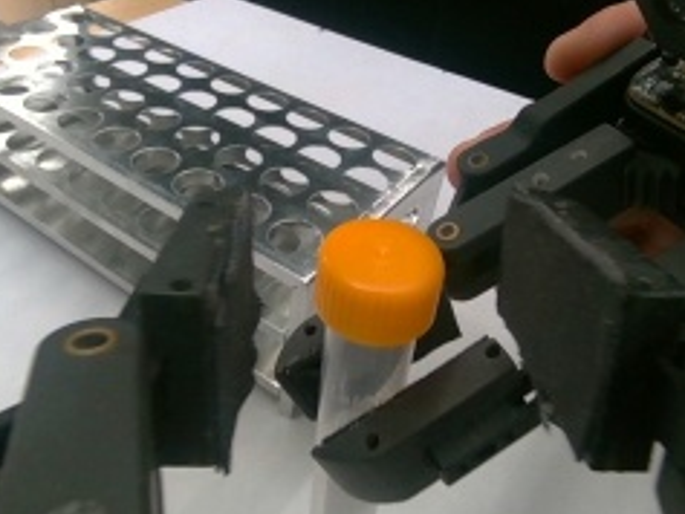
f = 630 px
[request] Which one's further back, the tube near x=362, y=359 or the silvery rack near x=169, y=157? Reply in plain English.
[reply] From the camera's viewpoint, the farther of the tube near x=362, y=359 and the silvery rack near x=169, y=157 is the silvery rack.
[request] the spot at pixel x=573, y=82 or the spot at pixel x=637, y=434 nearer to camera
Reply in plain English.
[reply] From the camera's viewpoint, the closer of the spot at pixel x=573, y=82 and the spot at pixel x=637, y=434 is the spot at pixel x=637, y=434.
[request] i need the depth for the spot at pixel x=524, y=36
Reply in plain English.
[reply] The spot at pixel x=524, y=36 has a depth from the camera of 41.2 inches.
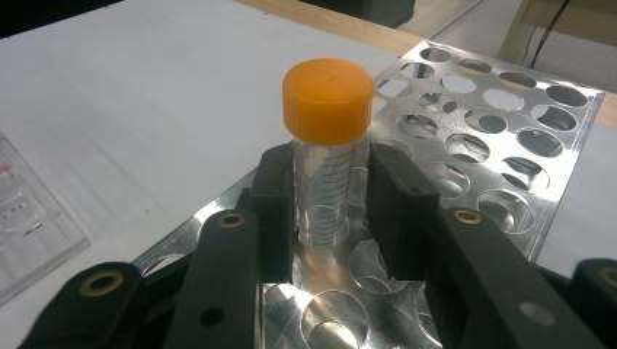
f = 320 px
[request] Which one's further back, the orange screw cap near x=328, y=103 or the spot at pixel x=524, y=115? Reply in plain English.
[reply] From the camera's viewpoint, the farther of the orange screw cap near x=328, y=103 and the spot at pixel x=524, y=115 is the spot at pixel x=524, y=115.
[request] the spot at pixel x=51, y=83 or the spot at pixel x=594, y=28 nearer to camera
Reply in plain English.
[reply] From the camera's viewpoint, the closer of the spot at pixel x=51, y=83 and the spot at pixel x=594, y=28 is the spot at pixel x=51, y=83.
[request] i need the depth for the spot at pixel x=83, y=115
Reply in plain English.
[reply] The spot at pixel x=83, y=115 has a depth from the camera of 11.0 inches.
